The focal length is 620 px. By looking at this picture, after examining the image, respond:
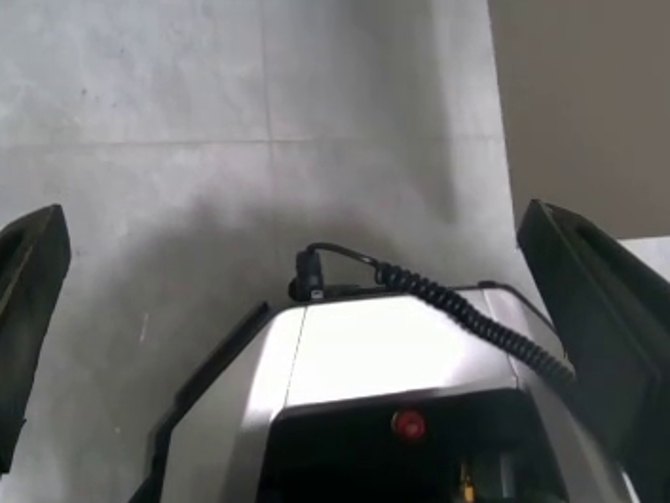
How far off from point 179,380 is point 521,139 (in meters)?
0.496

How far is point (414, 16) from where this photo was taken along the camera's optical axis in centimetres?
88.1

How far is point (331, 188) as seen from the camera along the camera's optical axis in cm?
82.8

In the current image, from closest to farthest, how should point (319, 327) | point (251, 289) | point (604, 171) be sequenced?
1. point (319, 327)
2. point (604, 171)
3. point (251, 289)

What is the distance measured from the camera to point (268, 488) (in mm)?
535

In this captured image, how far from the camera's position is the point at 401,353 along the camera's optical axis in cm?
57.5

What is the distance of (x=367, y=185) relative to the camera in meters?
0.846

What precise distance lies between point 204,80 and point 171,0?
0.108 meters

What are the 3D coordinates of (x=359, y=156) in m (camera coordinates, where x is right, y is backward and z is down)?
(0.030, -0.844, -0.126)

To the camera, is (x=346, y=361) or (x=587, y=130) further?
(x=587, y=130)

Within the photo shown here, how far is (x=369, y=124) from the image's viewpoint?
85.2cm

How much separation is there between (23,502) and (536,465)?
1.845 feet

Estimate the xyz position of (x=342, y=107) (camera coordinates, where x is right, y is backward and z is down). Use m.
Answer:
(0.007, -0.840, -0.192)

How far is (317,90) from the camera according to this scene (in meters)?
0.830

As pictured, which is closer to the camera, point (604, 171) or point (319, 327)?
point (319, 327)

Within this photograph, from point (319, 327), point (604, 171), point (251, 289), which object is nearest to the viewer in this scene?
point (319, 327)

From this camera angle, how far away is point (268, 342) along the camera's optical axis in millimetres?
538

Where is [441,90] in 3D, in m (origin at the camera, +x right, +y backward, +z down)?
(0.144, -0.891, -0.224)

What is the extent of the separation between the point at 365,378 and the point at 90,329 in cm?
35.4

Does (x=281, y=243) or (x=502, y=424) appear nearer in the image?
(x=502, y=424)

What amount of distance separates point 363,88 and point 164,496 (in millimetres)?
576

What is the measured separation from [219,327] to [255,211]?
0.505 ft

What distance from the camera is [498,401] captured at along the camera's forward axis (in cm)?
60.5
